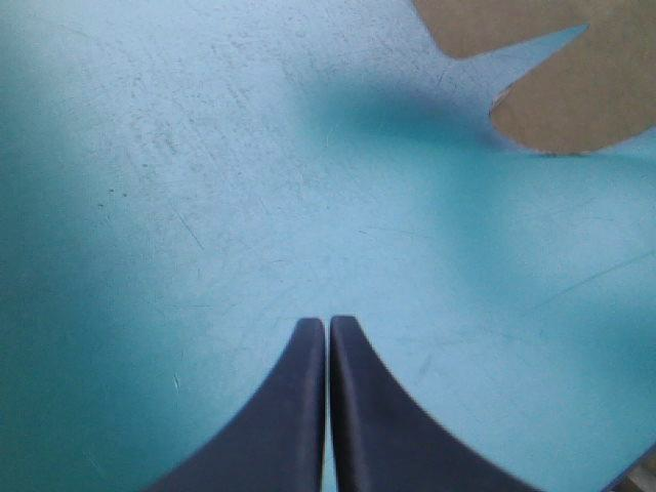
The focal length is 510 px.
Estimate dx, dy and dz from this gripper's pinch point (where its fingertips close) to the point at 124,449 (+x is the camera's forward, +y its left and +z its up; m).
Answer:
(0.156, 0.109, -0.092)

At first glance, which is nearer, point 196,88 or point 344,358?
point 344,358

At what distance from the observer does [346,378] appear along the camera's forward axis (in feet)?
0.289

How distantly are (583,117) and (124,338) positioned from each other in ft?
1.159

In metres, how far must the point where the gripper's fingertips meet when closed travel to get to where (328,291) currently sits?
0.214

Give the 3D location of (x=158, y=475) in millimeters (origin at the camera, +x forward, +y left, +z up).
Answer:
(270, 87, -135)

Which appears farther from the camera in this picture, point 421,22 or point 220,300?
point 421,22

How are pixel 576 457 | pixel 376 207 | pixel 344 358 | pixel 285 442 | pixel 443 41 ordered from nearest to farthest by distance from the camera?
pixel 285 442 < pixel 344 358 < pixel 576 457 < pixel 376 207 < pixel 443 41

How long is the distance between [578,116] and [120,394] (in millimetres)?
364

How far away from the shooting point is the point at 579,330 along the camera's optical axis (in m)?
0.328

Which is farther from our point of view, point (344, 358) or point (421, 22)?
point (421, 22)

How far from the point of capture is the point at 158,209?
1.185ft

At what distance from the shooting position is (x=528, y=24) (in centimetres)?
43.5

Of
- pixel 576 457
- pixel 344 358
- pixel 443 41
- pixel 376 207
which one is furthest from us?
pixel 443 41

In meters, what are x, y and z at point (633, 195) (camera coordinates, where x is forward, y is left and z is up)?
(0.392, -0.237, 0.020)

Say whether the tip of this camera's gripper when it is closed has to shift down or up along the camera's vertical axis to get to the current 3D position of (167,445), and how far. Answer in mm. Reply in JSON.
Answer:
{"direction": "down", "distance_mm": 91}

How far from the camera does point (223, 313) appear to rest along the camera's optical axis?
0.321m

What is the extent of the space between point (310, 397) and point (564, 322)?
296mm

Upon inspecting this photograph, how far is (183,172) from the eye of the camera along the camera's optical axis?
14.99 inches

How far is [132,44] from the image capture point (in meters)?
0.457

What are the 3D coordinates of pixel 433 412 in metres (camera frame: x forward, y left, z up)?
(0.295, -0.063, -0.111)

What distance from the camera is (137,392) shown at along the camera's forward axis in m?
0.292

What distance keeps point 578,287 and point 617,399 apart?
0.240 feet

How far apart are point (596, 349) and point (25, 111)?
44.8 cm

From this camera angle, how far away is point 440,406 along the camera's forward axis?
29.7 centimetres

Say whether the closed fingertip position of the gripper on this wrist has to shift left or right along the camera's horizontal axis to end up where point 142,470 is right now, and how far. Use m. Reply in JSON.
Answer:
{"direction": "left", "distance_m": 0.097}

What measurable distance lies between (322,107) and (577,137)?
0.201m
